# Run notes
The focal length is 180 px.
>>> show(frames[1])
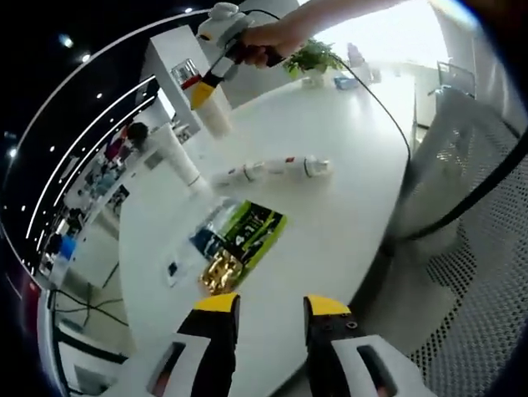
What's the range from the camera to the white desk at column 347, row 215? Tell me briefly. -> Roughly 8.3 inches from the viewpoint.
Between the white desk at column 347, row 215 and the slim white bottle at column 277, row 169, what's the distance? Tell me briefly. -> Around 6.4 inches, point to point.
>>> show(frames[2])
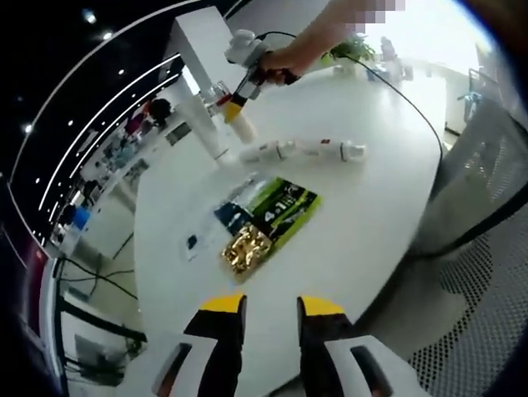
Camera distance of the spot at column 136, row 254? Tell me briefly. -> Approximately 13.2 inches.
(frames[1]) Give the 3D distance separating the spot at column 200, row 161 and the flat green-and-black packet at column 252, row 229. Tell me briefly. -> Approximately 16.7 inches.
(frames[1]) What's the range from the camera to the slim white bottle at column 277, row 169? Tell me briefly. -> 12.8 inches or so.
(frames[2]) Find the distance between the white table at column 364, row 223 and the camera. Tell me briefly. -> It's about 7.0 inches away.
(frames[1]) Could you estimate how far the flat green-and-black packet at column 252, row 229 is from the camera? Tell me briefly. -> Maybe 9.8 inches.
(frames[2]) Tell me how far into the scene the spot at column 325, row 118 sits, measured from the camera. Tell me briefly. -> Around 15.9 inches.
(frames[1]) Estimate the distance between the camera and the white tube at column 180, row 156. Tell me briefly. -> It's about 13.9 inches away.
